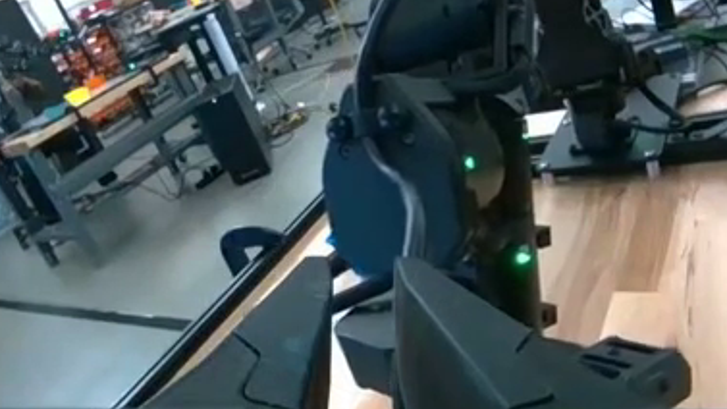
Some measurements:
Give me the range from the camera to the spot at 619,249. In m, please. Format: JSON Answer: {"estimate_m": 0.57}
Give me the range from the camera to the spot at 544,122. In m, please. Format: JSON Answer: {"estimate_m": 0.84}
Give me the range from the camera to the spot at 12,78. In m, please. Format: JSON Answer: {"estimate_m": 3.49}
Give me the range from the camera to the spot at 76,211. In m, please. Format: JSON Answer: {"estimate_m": 3.52}
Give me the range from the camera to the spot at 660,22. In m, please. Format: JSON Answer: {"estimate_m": 2.84}
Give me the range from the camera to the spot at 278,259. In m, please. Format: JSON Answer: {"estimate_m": 0.79}
